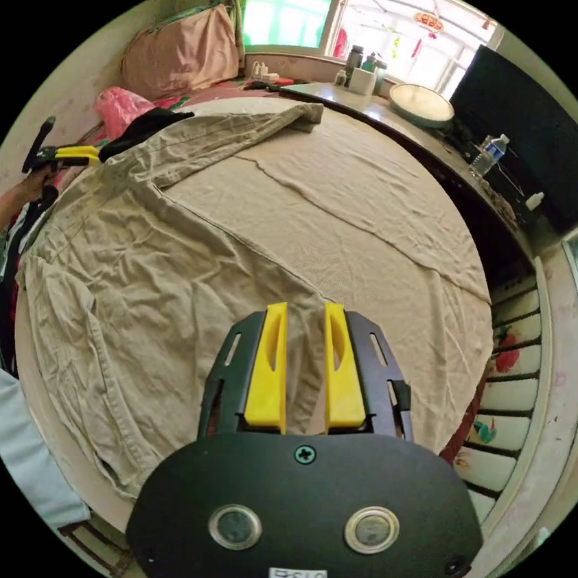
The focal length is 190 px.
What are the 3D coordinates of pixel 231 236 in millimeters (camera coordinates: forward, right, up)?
(240, -74, 68)

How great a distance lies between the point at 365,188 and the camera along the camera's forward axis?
32.1cm

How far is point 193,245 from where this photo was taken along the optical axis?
23.4 cm

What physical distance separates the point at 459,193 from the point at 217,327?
77.1cm

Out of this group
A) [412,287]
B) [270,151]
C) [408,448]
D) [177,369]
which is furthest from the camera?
[270,151]

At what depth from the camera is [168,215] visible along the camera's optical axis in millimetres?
239

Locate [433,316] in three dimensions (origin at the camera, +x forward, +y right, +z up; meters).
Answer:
(0.238, 0.218, -0.038)

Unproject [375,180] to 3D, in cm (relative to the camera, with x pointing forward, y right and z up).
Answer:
(33.7, 17.3, 22.7)

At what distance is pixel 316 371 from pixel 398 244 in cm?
23.7

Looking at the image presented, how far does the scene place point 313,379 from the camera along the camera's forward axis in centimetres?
18.7

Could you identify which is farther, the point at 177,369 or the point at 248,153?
the point at 248,153

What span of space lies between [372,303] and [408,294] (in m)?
0.066

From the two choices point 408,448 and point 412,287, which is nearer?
point 408,448

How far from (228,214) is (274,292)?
14.3cm

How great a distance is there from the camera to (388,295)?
9.58 inches

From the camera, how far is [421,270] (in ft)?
0.875

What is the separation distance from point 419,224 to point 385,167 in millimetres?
169

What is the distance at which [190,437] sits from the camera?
15.3 cm

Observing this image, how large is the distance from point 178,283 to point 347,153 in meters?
0.425

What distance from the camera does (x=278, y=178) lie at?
0.303 metres

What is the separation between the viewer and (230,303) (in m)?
0.219

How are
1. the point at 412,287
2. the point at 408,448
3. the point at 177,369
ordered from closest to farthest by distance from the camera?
the point at 408,448 → the point at 177,369 → the point at 412,287
